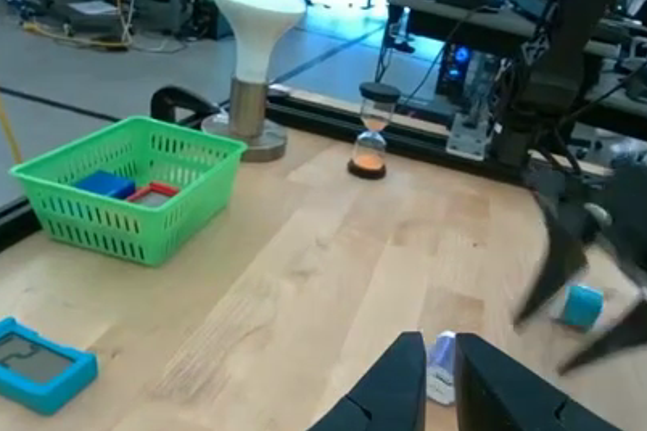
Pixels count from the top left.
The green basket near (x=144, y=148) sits 471 mm from the camera.
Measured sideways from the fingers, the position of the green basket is 234 mm left.
